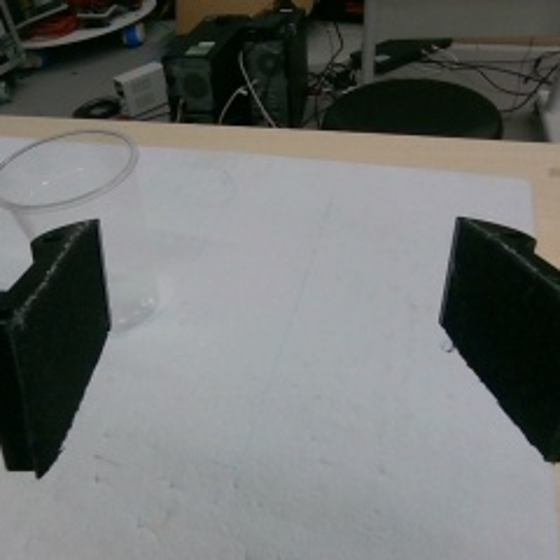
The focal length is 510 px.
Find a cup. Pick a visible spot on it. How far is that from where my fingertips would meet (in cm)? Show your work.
Where the fingertips would meet: at (275, 308), depth ≈ 11.2 cm
Cup: at (61, 183), depth ≈ 26.5 cm
Ahead = object depth - fingertip depth = 26.5 - 11.2 = 15.3 cm
Right of the fingertips ≈ -10.0 cm
Down from the fingertips ≈ -5.7 cm
Total distance = √(ahead² + right² + down²) = √(15.3² + (-10.0)² + (-5.7)²) = 19.1 cm
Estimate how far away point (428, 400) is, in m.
0.231
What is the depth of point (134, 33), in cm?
271.3
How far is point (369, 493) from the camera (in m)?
0.203
